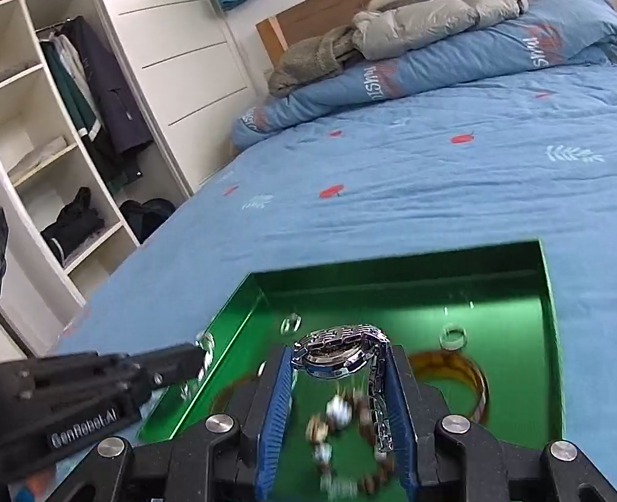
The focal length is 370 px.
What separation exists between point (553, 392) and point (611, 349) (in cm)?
6.2

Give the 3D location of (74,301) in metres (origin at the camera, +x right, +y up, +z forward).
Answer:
(-0.818, -0.170, 1.073)

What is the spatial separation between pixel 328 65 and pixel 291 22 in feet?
2.108

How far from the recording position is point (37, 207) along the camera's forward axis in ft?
4.509

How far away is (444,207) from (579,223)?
0.167m

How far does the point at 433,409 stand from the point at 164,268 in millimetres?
640

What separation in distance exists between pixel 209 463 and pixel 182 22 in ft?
6.450

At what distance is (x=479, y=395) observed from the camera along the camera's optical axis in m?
0.188

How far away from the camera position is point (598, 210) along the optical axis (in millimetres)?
287

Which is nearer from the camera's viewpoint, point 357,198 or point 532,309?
point 532,309

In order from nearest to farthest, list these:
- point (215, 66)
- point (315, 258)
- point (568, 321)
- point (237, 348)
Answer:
point (568, 321) → point (237, 348) → point (315, 258) → point (215, 66)

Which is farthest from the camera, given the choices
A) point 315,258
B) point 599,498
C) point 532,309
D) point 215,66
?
point 215,66

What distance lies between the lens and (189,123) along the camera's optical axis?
154.5 centimetres

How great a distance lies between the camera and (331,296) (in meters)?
0.357

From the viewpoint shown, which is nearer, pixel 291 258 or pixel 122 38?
pixel 291 258

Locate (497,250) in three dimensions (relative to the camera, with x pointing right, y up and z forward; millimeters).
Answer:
(153, 1, 268)

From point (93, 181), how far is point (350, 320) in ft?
4.410

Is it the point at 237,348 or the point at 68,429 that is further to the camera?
the point at 237,348

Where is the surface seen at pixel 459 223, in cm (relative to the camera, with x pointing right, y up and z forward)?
(16.6, 3.1, 37.8)

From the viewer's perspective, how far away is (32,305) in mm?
1370

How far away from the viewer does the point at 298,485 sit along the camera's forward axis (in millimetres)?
201

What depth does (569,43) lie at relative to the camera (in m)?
0.743

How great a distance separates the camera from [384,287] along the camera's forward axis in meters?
0.331
